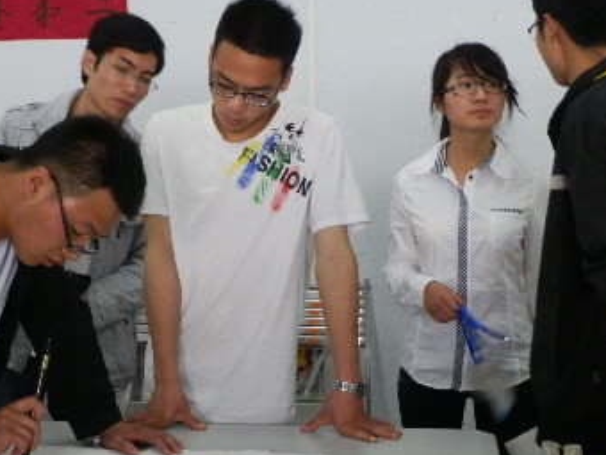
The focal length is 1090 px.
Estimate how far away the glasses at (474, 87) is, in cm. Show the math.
Edges: (444, 89), (506, 87)
True size ≈ 14.3 cm
Size in the image = √((506 − 444)² + (89 − 87)²) = 62 px
Depth = focal length × true size / size in the image = 1090 × 14.3 / 62 = 251.4 cm
